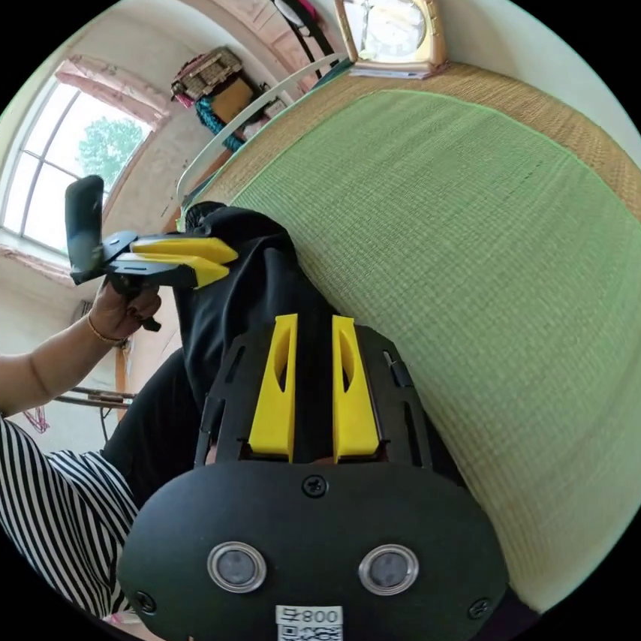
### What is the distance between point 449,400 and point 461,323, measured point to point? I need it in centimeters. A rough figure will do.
7 centimeters

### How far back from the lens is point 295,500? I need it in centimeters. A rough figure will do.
4 centimeters

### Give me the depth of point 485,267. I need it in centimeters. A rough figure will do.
17 centimeters

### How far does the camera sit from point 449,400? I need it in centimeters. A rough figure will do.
16 centimeters

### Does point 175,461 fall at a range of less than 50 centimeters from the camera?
Yes

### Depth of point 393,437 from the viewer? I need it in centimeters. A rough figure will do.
6 centimeters

